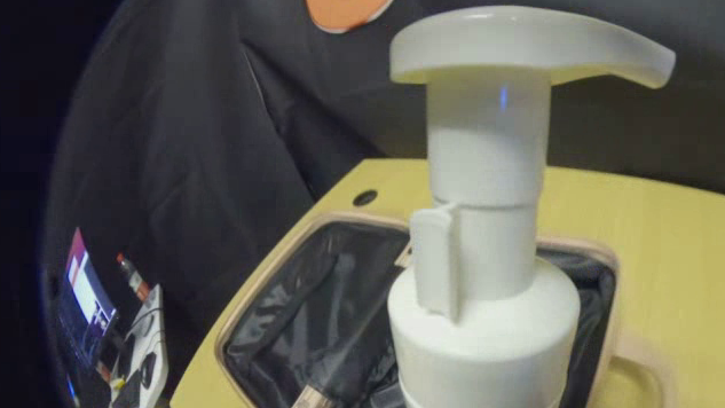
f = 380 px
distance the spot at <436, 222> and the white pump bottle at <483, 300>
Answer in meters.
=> 0.022m
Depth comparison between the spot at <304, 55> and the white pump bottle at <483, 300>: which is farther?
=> the spot at <304, 55>
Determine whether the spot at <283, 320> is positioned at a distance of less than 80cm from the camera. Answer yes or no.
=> yes
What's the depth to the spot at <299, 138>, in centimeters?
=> 76.1cm
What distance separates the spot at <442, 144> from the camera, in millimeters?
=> 73mm
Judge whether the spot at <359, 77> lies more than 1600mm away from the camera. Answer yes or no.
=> no
